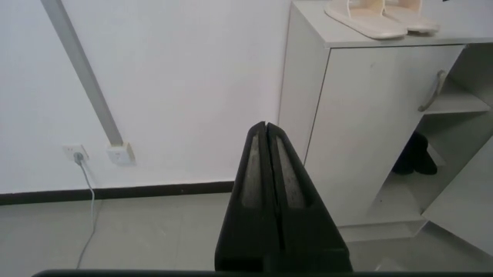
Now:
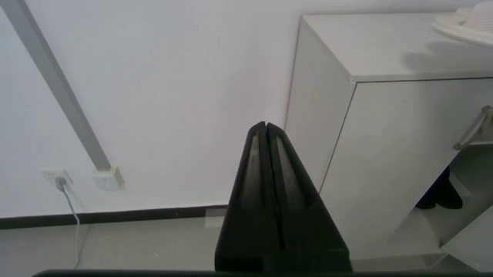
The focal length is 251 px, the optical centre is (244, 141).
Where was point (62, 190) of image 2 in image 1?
[80, 164]
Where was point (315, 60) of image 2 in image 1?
[302, 38]
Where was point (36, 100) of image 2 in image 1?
[61, 79]
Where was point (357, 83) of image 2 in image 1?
[331, 49]
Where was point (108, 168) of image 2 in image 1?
[121, 144]
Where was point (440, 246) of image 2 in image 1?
[421, 213]
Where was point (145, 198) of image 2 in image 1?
[154, 173]
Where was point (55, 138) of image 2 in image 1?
[76, 114]
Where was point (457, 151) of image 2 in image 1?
[421, 113]
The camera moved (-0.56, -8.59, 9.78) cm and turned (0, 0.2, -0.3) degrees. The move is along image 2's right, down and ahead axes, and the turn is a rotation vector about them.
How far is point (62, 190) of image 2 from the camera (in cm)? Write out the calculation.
Same point in image 1: (80, 164)
Lens distortion: small
Corrected for the turn = (80, 164) rotated by (0, -0.2, 0.3) degrees = (79, 163)
Parallax in y = 163 - 190 = -27 px
Pixels from centre = 163 - 141 = 22 px
Depth = (focal length * move down - pixels from centre * move ahead) / parallax = (251 * (-8.59) - 22 * 9.78) / (-27) = (-2156.09 - 215.16) / (-27) = -2371.25 / (-27) = 87.8 cm
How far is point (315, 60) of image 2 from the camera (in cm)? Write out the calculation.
Same point in image 1: (302, 38)
Lens distortion: small
Corrected for the turn = (302, 38) rotated by (0, -0.2, 0.3) degrees = (302, 38)
Parallax in y = 38 - 60 = -22 px
Pixels from centre = 38 - 141 = -103 px
Depth = (focal length * move down - pixels from centre * move ahead) / parallax = (251 * (-8.59) - (-103) * 9.78) / (-22) = (-2156.09 - (-1007.34)) / (-22) = -1148.75 / (-22) = 52.2 cm
